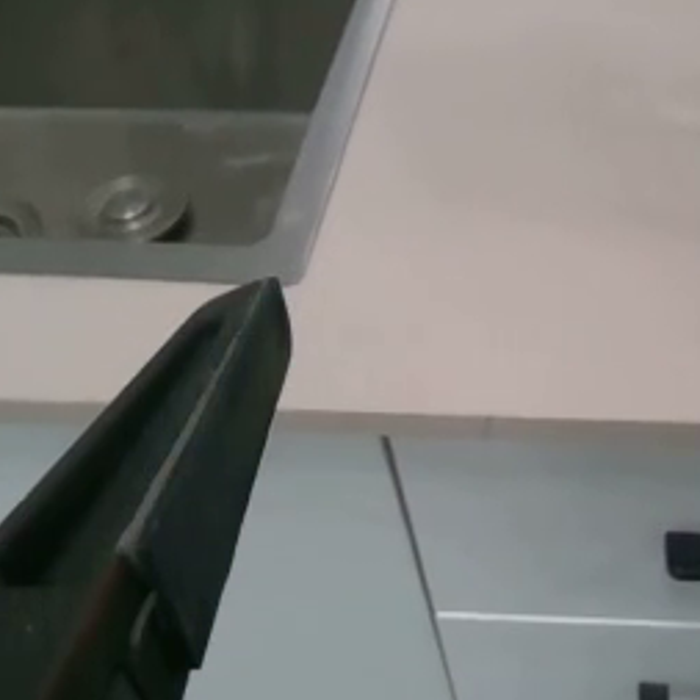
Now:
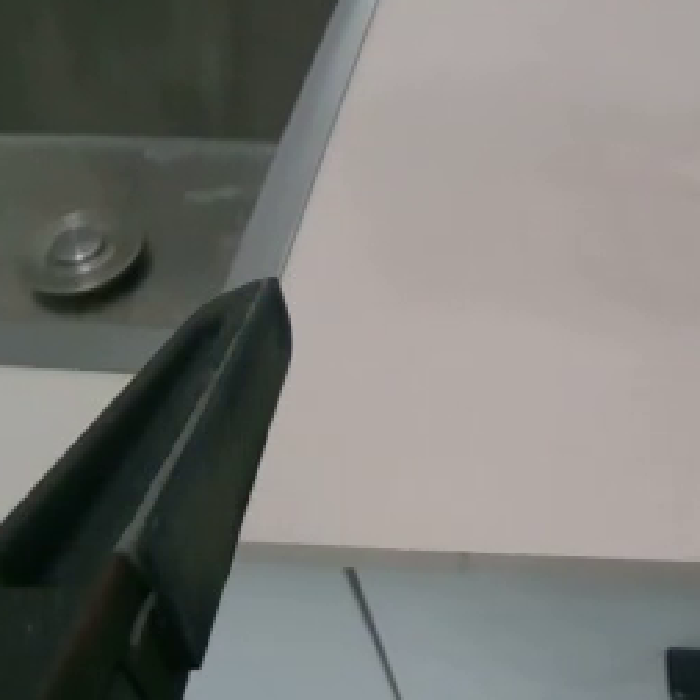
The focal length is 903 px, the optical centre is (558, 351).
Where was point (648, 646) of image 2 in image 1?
[649, 526]
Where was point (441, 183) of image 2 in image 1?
[462, 125]
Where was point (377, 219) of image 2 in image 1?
[407, 155]
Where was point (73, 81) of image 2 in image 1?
[118, 59]
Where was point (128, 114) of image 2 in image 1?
[168, 90]
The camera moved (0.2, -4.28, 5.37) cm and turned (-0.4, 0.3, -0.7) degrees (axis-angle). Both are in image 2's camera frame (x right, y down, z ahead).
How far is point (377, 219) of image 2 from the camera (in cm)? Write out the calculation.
Match in image 1: (407, 155)
Lens distortion: small
With the camera's turn undone = (407, 155) rotated by (0.4, -0.3, 0.7) degrees = (404, 146)
Disparity in y = 146 - 219 = -73 px
Pixels from centre = 146 - 351 = -205 px
Depth = (focal length * move down - pixels from centre * move ahead) / disparity = (903 * (-4.28) - (-205) * 5.37) / (-73) = (-3864.84 - (-1100.85)) / (-73) = -2763.99 / (-73) = 37.9 cm
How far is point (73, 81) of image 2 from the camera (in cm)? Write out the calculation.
Match in image 1: (118, 59)
Lens distortion: small
With the camera's turn undone = (118, 59) rotated by (0.4, -0.3, 0.7) degrees = (115, 46)
Disparity in x = 115 - 73 = 42 px
Pixels from centre = 115 - 558 = -443 px
Depth = (focal length * move right - pixels from centre * move ahead) / disparity = (903 * 0.2 - (-443) * 5.37) / 42 = (180.6 - (-2378.91)) / 42 = 2559.51 / 42 = 60.9 cm
